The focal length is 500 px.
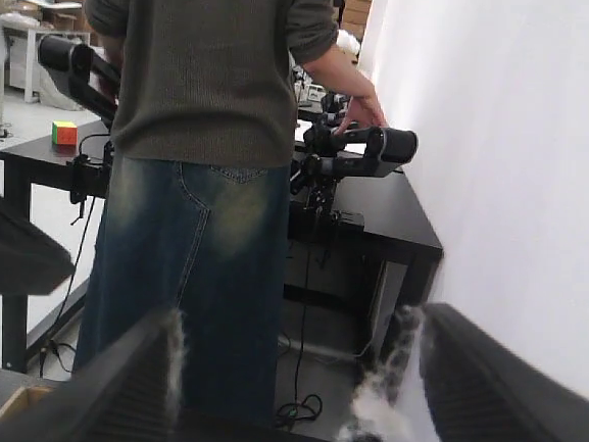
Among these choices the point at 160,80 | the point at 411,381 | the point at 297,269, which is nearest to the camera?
the point at 160,80

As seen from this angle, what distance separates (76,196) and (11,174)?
183mm

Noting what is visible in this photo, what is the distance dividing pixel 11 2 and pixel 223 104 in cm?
475.3

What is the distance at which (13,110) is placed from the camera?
4.39m

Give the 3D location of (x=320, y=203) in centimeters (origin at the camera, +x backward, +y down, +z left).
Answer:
(-127.8, -4.5, -6.5)

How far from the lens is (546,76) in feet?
2.85

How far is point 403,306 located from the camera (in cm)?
138.4

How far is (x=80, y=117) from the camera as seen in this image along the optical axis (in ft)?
15.20

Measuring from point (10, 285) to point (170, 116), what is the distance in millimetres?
621

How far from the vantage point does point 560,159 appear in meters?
0.77

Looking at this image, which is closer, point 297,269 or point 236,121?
point 236,121

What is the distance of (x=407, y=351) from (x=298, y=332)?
760mm

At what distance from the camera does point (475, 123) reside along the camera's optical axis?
1.22 m

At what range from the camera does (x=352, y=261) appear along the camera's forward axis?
275.1cm

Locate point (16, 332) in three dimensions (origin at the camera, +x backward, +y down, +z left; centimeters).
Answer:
(-151.5, 32.8, 82.2)

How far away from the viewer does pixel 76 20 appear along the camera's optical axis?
5085 mm

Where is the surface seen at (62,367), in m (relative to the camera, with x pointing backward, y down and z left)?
(-1.630, 0.466, 0.736)

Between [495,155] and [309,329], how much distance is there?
51.72 inches

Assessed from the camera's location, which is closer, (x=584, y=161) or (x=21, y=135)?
(x=584, y=161)

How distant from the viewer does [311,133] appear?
1.30 m

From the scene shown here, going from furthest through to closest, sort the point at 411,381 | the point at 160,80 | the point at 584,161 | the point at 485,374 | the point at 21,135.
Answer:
the point at 21,135, the point at 411,381, the point at 160,80, the point at 584,161, the point at 485,374

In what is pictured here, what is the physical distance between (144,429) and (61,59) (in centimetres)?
106.4

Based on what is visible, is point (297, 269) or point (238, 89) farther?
point (297, 269)
